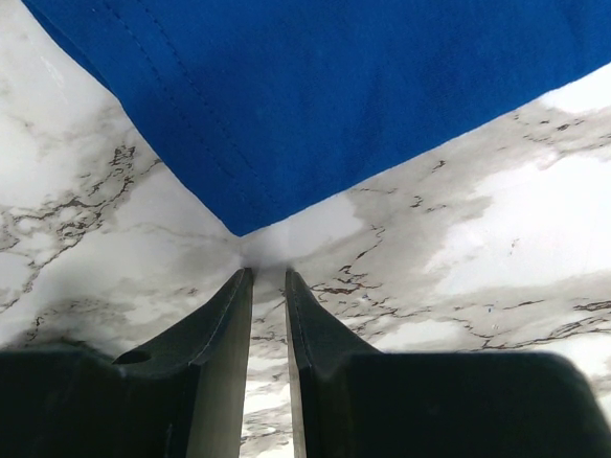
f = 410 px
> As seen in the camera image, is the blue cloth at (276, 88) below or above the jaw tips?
The blue cloth at (276, 88) appears above the jaw tips in the camera image.
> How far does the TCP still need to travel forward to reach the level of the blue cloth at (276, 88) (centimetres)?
1.5cm in the pointing direction.
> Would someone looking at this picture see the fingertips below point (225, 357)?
No.
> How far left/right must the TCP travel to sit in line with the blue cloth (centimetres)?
Roughly 0.5cm right for the blue cloth.
